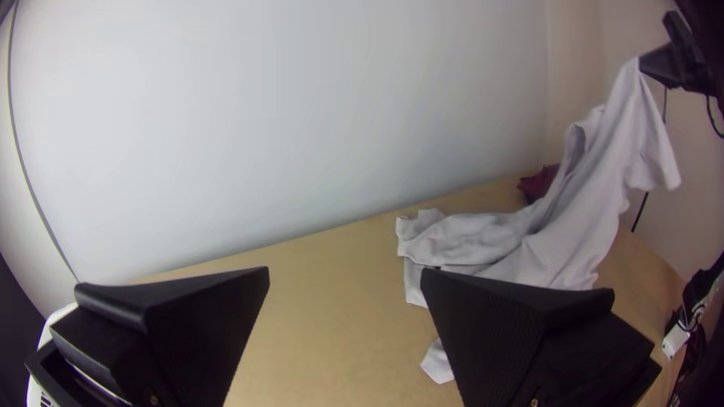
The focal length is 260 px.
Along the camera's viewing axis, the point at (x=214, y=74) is 0.43 metres out.
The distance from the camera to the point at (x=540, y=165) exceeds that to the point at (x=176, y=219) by 0.42 metres.
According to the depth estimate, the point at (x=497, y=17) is 0.54 metres from the camera.
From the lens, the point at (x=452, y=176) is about 0.75 metres away.
